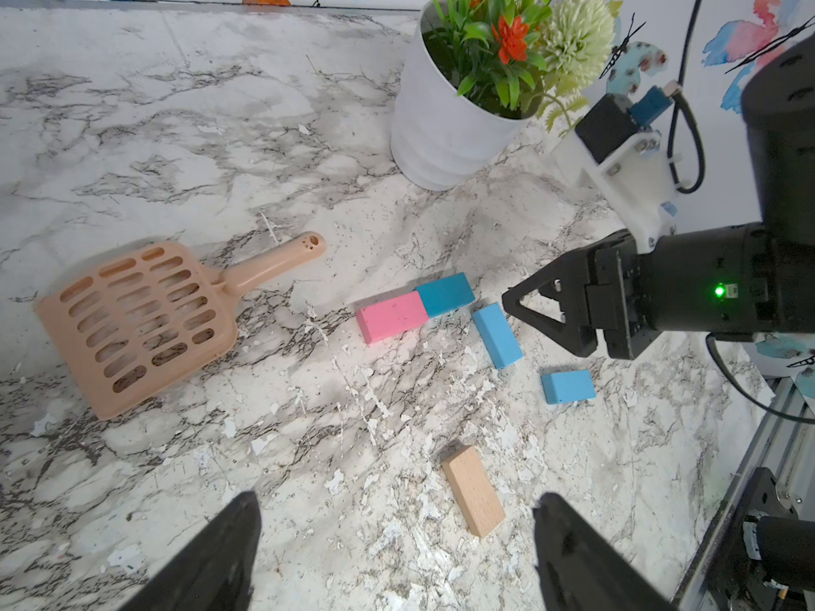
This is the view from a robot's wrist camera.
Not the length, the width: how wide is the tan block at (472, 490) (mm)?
Just about 33 mm.

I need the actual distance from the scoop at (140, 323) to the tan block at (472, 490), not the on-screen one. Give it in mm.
269 mm or so.

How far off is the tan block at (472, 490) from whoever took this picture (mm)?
It's roughly 279 mm from the lens.

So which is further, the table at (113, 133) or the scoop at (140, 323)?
The table is farther.

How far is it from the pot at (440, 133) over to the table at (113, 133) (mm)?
~269 mm

